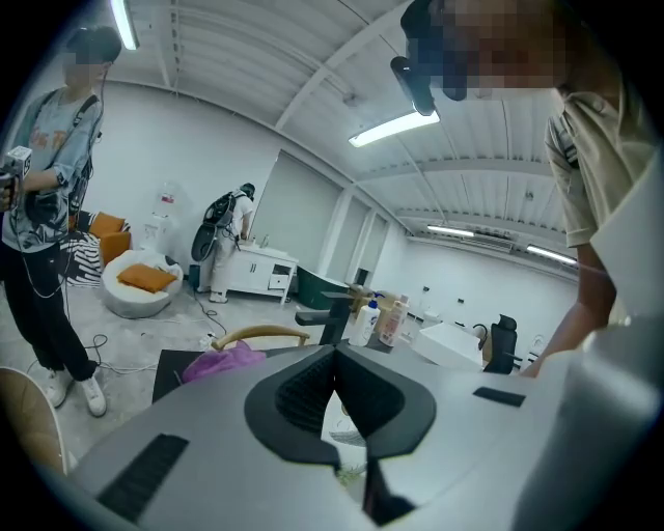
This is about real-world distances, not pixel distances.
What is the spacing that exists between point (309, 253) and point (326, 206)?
1.092 m

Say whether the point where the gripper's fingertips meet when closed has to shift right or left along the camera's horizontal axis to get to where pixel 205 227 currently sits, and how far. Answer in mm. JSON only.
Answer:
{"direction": "left", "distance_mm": 1501}

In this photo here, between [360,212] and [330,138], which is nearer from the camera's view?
[330,138]

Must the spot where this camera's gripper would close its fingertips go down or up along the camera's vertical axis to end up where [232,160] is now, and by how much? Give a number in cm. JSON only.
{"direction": "up", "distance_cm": 171.7}

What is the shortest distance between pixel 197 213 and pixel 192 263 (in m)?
0.785

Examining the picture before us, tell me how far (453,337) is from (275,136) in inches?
163.46

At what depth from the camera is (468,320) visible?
3418mm

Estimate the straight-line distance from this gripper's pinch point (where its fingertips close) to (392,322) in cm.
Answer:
55.9

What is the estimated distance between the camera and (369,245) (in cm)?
436.5

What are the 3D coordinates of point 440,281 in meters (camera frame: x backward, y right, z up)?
(-4.220, 3.382, -0.483)

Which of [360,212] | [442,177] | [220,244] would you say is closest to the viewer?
[220,244]

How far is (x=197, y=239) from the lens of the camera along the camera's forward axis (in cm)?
149.6

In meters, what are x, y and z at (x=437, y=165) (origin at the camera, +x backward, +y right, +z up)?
(-1.844, 1.614, 1.536)

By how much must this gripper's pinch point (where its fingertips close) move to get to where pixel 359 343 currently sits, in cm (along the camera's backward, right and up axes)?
(-39.5, 9.1, -21.9)

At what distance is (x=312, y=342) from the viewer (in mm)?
1813

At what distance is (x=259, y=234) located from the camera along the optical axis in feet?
8.501

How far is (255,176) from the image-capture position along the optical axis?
2219 mm

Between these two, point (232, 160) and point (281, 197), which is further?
point (281, 197)

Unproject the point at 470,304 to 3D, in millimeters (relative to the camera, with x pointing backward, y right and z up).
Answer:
(-3466, 3953, -1092)

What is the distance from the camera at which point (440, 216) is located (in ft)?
10.670

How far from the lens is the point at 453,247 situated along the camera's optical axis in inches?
158.03

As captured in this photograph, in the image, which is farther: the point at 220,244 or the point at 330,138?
the point at 330,138

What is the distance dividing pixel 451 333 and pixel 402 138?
286.8 cm

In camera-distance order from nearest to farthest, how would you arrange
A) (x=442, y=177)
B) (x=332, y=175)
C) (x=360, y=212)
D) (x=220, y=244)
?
(x=220, y=244), (x=442, y=177), (x=332, y=175), (x=360, y=212)

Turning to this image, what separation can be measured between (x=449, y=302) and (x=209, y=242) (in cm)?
567.1

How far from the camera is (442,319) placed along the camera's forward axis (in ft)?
13.043

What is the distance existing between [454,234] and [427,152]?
3113 mm
